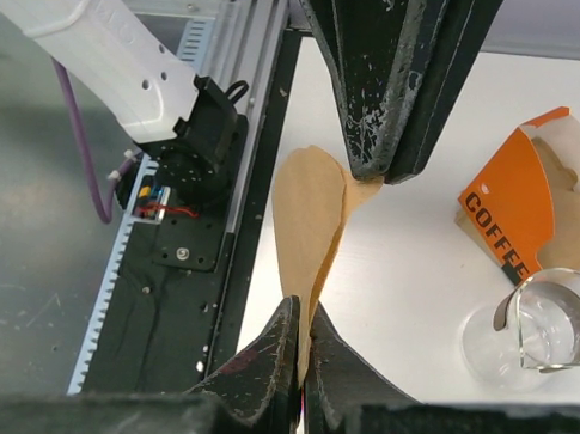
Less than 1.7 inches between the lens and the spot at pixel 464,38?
No
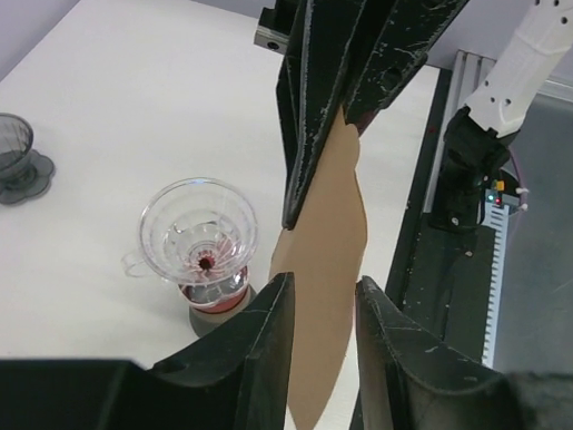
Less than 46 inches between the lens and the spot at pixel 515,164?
Yes
